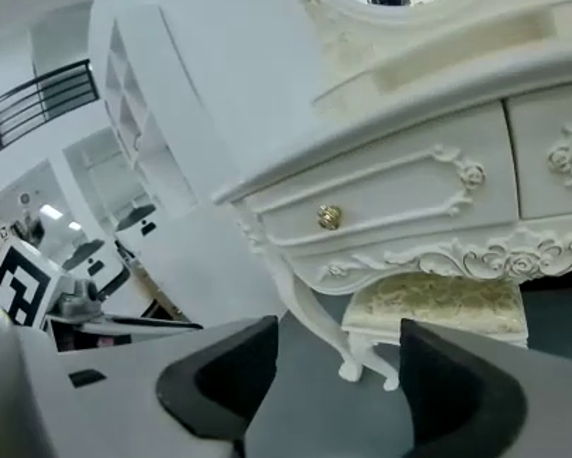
measured depth of the point at (499, 202) (inches): 5
Euclidean distance the point at (219, 149) to the point at (499, 202) (inches): 45
the point at (517, 184) ↔ the point at (326, 37) distance (inches): 23
nearer of the point at (326, 37) and the point at (219, 149): point at (326, 37)
depth reading for the point at (517, 184) (inches): 5
the point at (397, 409) z distance from camera (inches): 18
